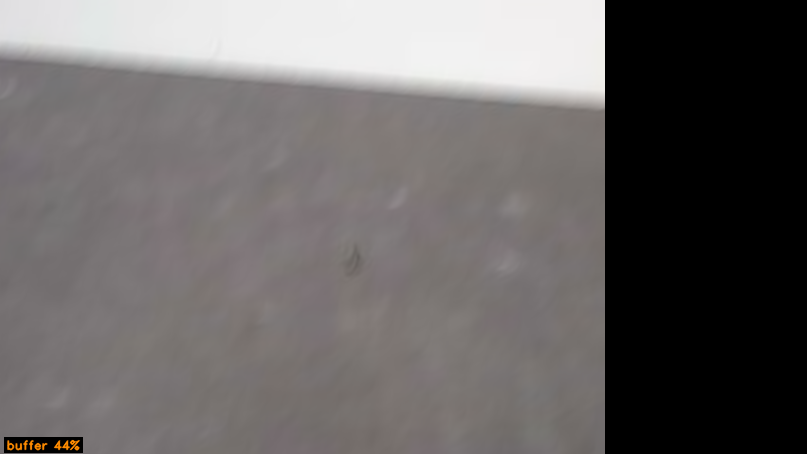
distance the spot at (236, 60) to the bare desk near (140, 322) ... 0.342 metres
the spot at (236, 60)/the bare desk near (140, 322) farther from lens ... The spot at (236, 60)
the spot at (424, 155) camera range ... 0.621 metres
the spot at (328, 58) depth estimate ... 0.727 metres
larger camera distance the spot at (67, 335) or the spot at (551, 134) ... The spot at (551, 134)
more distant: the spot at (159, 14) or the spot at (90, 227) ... The spot at (159, 14)
